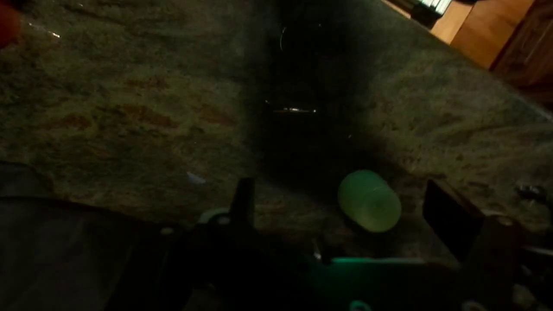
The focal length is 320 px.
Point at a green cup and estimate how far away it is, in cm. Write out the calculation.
Location: (371, 202)
Opposite edges: (351, 219), (387, 183)
Size in the image = √((387 − 351)² + (219 − 183)²) = 51 px
True size ≈ 6.8 cm
Depth = focal length × true size ÷ size in the image = 320 × 6.8 ÷ 51 = 42.7 cm
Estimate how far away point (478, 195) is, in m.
0.48
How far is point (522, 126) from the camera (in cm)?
46.7
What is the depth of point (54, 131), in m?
0.47
